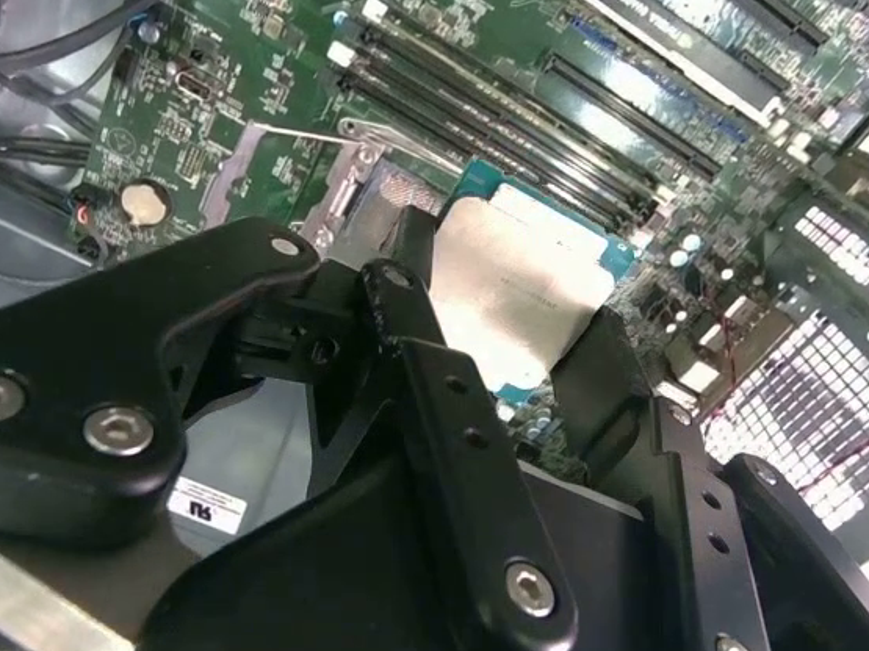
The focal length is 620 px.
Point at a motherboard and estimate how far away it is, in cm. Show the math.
Position in the image: (663, 88)
Edges: (93, 147), (840, 147)
Size in the image = 840 - 93 = 747 px
Physical size ~ 33.2 cm
Depth = focal length * physical size / size in the image = 620 * 33.2 / 747 = 27.6 cm
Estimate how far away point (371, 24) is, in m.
0.240
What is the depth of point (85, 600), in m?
0.054
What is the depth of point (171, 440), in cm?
6.3
